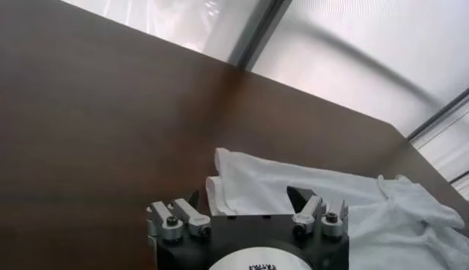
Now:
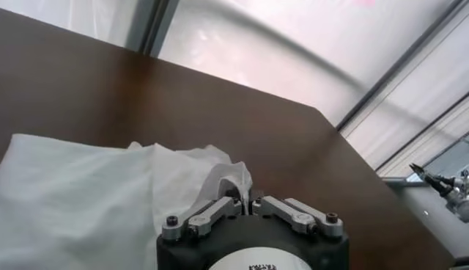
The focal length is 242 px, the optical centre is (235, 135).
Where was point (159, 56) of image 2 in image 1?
[252, 70]
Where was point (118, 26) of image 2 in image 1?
[225, 45]
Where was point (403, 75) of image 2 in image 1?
out of view
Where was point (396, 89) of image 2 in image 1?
out of view
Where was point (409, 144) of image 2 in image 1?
out of view
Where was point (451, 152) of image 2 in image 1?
out of view
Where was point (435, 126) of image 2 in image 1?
out of view
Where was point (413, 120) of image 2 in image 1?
out of view
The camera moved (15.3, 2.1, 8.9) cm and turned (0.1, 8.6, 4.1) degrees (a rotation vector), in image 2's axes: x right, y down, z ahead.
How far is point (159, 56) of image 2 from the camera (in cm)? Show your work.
Match in image 1: (252, 70)
Lens distortion: small
With the camera's turn undone = (252, 70) rotated by (-0.1, -8.6, -4.1) degrees = (211, 71)
Shift in x = 211 − 159 = 52 px
Pixels from centre = 211 − 235 = -24 px
Depth = (focal length × move right − pixels from centre × move ahead) ÷ shift = (242 × 15.3 − (-24) × 8.9) ÷ 52 = (3702.6 − (-213.6)) ÷ 52 = 3916.2 ÷ 52 = 75.3 cm
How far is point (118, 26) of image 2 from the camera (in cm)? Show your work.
Match in image 1: (225, 45)
Lens distortion: small
With the camera's turn undone = (225, 45) rotated by (-0.1, -8.6, -4.1) degrees = (182, 46)
Shift in x = 182 − 118 = 64 px
Pixels from centre = 182 − 235 = -53 px
Depth = (focal length × move right − pixels from centre × move ahead) ÷ shift = (242 × 15.3 − (-53) × 8.9) ÷ 64 = (3702.6 − (-471.7)) ÷ 64 = 4174.3 ÷ 64 = 65.2 cm
